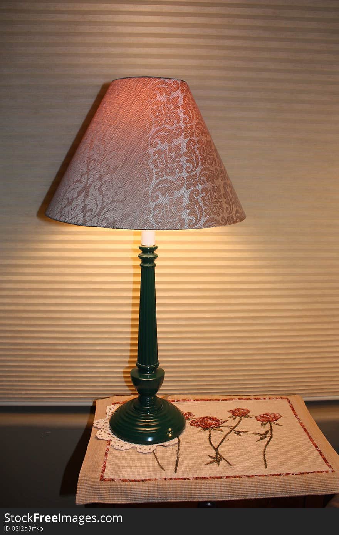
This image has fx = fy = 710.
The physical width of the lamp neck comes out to 1.0 in.
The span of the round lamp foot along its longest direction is 4.9 in.
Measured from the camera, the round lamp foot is 46.1 in away.
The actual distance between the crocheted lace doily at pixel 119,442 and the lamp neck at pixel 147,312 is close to 8.6 in.
